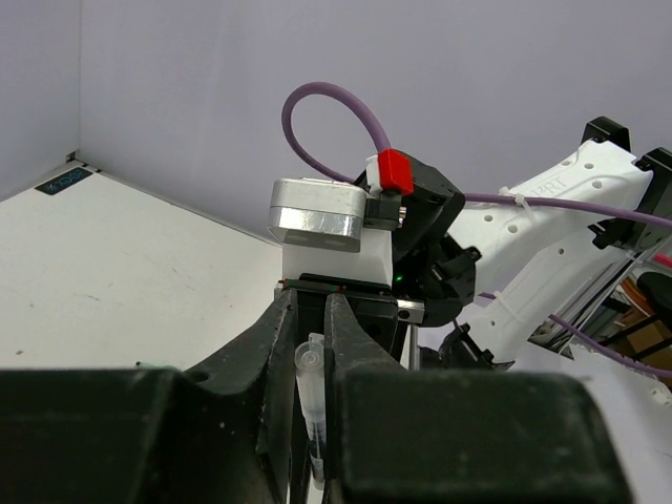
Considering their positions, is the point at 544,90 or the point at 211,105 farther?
the point at 211,105

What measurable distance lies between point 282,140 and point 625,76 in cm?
54.2

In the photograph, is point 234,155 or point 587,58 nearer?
point 587,58

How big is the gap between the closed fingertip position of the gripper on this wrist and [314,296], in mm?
60

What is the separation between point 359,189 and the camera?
180 mm

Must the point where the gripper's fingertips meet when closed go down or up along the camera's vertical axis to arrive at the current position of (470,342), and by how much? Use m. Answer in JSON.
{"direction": "down", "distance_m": 0.097}

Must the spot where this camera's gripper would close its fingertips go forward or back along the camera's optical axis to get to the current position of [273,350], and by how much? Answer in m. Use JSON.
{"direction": "back", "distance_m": 0.057}

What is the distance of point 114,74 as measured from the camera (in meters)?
0.736

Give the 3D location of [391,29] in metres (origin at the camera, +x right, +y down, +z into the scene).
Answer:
(0.096, -0.344, 0.623)

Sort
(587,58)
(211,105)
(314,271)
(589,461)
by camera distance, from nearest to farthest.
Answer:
(589,461) → (314,271) → (587,58) → (211,105)

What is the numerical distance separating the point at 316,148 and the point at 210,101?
0.207 meters

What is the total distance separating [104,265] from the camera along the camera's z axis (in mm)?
615

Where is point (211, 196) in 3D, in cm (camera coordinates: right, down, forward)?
(-23.6, -12.0, 83.4)

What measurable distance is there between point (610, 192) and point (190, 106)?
26.28 inches

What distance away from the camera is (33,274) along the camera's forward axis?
55.8 cm

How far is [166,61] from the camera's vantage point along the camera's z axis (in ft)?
2.325

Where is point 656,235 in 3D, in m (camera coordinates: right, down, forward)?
(0.327, -0.020, 0.405)

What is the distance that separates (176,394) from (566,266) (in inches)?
19.76

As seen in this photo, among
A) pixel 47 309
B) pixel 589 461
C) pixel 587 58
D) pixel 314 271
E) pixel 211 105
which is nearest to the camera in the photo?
pixel 589 461

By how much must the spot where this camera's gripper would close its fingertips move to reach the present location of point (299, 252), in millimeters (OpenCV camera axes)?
(-9, -18, 62)

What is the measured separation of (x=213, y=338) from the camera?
58.1 centimetres

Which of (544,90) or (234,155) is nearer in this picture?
(544,90)

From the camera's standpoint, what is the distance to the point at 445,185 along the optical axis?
27.9 centimetres

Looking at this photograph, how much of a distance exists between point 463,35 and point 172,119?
520mm

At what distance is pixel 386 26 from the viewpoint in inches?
24.46

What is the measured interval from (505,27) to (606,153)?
0.332 meters

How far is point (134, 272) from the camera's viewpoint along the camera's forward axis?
625 mm
